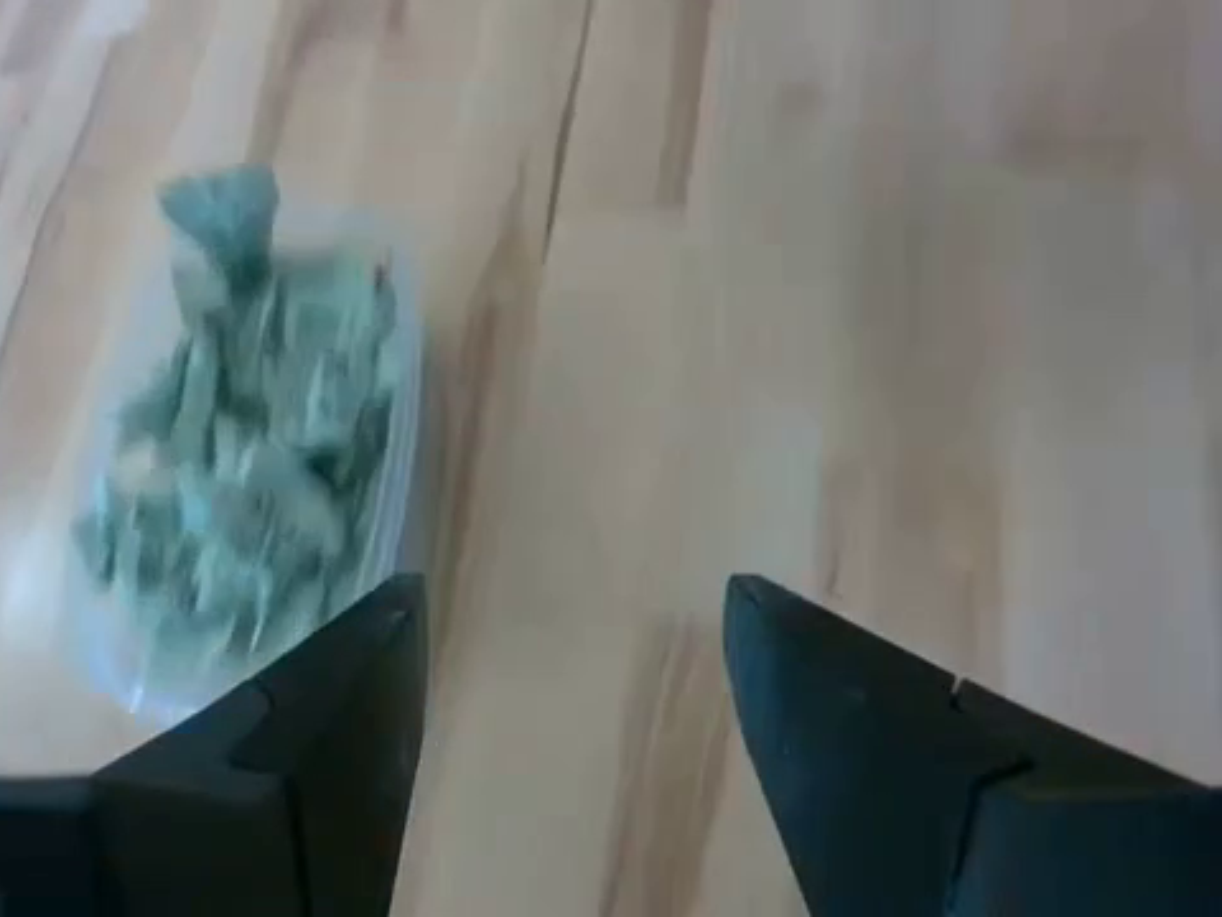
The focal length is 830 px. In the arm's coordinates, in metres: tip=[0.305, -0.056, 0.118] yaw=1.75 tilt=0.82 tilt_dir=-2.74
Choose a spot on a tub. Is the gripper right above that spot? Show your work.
Tub: pixel (255, 459)
Spot straight below the gripper: (646, 728)
Gap right in the picture ≈ -0.091 m
Gap up in the picture ≈ 0.062 m
Picture right, in the arm's axes = (cos(yaw), sin(yaw)) = (cos(1.75), sin(1.75)) = (-0.178, 0.984)
Picture up, in the arm's axes = (-sin(yaw), cos(yaw)) = (-0.984, -0.178)
Move = gap right × picture right + gap up × picture up = -0.091 × (-0.178, 0.984) + 0.062 × (-0.984, -0.178) = (-0.045, -0.101) m
New position = tip + move = (0.305, -0.056) + (-0.045, -0.101) = (0.260, -0.157) m
Distance to move = √((-0.045)² + (-0.101)²) = 0.111 m
Lined up (within 0.02 m)? 0.111 ≥ 0.02, so no
